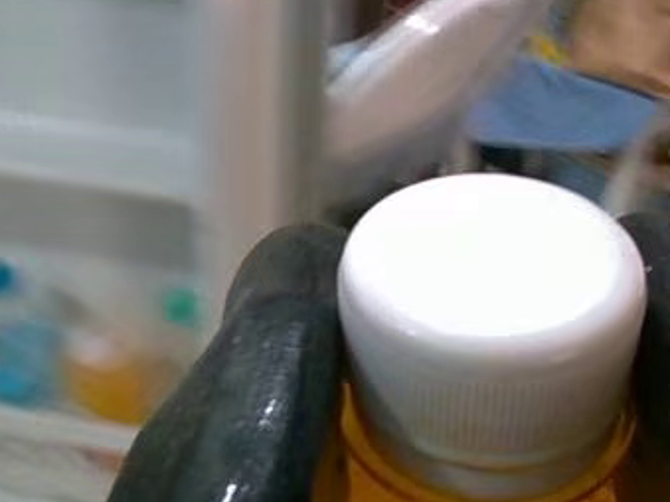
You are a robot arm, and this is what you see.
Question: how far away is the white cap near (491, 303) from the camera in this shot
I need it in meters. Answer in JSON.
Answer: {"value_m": 0.067}

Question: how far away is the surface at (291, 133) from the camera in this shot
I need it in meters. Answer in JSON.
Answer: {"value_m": 0.575}

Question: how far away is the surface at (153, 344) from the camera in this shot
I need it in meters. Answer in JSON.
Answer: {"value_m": 0.683}

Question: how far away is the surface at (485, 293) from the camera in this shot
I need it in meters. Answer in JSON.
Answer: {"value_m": 0.068}

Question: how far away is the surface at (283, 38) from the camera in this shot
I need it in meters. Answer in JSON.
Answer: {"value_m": 0.530}

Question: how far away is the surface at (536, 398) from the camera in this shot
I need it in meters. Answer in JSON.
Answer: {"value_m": 0.065}

